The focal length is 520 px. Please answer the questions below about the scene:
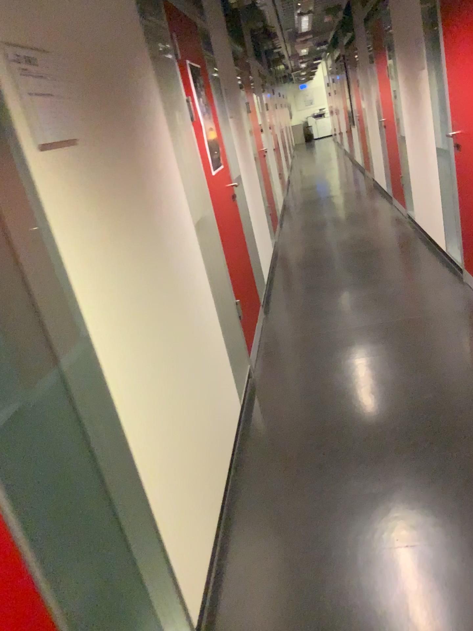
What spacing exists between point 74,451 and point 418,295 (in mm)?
3083

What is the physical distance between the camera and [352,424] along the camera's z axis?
2.50 m

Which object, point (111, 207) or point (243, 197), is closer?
point (111, 207)

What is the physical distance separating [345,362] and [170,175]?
158cm

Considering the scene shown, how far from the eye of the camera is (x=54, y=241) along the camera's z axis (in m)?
1.17

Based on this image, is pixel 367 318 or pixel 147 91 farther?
pixel 367 318

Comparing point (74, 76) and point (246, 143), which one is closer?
point (74, 76)

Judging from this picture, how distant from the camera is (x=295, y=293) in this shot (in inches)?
175

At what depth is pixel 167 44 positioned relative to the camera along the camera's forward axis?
7.82 ft

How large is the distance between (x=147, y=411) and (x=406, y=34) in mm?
4186

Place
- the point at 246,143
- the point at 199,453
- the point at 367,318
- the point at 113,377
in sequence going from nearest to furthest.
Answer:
the point at 113,377, the point at 199,453, the point at 367,318, the point at 246,143

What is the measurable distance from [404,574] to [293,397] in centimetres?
127

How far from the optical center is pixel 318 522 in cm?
196

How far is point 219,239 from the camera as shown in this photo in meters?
3.02

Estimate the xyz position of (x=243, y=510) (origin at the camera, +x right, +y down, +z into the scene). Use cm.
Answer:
(3, 81, 211)

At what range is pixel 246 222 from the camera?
3.99 m

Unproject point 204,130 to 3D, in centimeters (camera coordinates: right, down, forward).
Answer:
(-18, -105, 309)

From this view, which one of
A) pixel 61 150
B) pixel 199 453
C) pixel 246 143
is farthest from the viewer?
pixel 246 143

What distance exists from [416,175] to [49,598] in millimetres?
4583

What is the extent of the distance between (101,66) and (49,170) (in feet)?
1.92

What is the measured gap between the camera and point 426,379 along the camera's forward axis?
106 inches

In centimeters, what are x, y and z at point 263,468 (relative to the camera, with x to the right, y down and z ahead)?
(13, 71, 233)

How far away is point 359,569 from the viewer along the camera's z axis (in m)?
1.72
